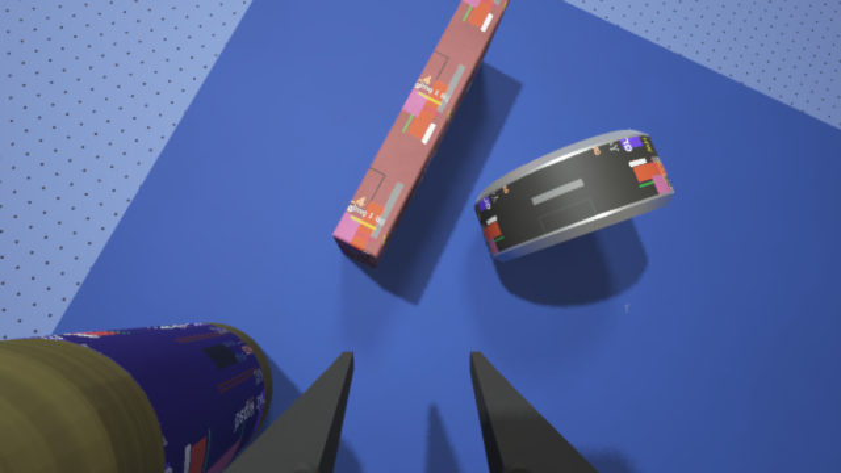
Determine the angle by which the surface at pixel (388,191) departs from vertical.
Approximately 90 deg

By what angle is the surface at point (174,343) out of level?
Approximately 90 deg

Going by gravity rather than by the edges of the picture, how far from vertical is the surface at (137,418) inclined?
Approximately 0 deg

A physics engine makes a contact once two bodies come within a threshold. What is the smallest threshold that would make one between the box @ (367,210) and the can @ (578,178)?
Approximately 2.9 centimeters

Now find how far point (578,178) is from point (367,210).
Approximately 8.5 centimeters

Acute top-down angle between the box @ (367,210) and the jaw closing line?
Approximately 64 deg

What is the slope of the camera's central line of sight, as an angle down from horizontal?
Approximately 78 deg

